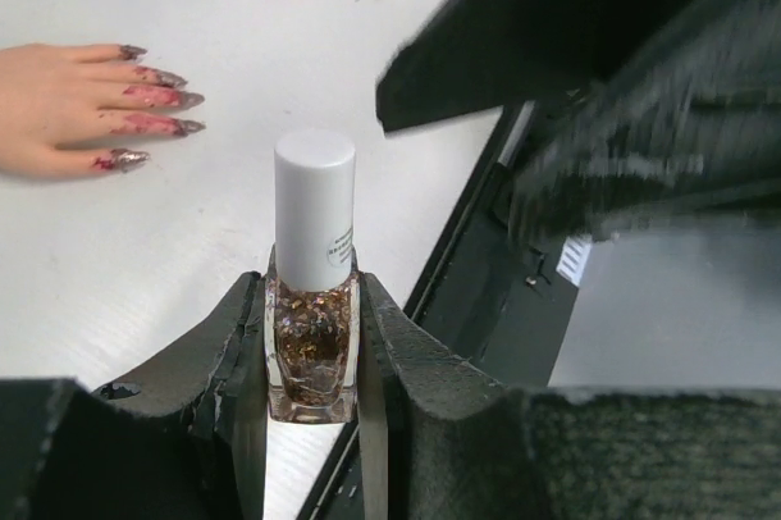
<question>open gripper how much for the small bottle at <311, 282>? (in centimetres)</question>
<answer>2.0</answer>
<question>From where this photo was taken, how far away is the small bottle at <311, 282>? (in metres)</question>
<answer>0.115</answer>
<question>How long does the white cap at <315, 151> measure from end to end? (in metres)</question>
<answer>0.033</answer>
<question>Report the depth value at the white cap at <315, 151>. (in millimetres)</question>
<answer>104</answer>
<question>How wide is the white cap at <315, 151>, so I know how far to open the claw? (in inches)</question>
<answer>0.6</answer>
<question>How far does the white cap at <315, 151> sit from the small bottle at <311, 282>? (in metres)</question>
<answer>0.028</answer>
